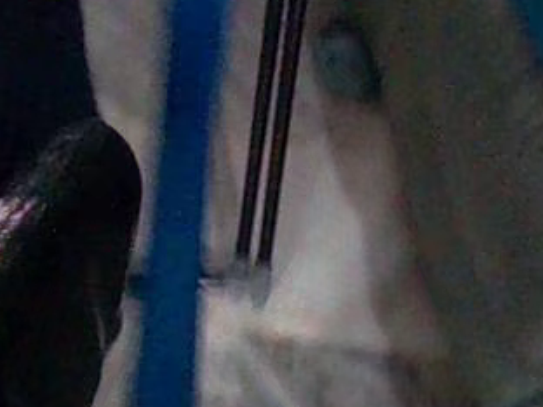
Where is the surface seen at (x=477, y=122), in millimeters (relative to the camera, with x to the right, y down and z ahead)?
(206, -81, 686)

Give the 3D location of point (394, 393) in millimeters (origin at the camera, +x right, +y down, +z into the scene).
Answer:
(147, 224, 841)

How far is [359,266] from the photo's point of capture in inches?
36.24

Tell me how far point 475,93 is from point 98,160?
25.61 inches

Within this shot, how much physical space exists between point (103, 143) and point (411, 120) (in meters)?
0.810

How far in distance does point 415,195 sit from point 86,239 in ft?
2.757

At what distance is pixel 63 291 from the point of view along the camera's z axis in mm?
77

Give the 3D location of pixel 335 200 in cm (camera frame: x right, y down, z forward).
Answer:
(8.9, -0.5, 96.6)

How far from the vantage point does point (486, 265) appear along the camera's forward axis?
681 millimetres

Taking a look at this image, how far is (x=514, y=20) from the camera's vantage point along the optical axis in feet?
2.080

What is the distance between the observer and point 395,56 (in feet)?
2.979

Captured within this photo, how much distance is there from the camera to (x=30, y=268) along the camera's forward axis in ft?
0.233

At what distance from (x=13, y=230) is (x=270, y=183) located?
0.676m

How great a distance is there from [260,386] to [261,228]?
0.183 m

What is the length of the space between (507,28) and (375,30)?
36.1 centimetres

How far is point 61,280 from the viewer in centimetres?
7.7

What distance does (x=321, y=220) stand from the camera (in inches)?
37.29

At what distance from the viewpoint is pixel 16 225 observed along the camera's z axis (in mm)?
73
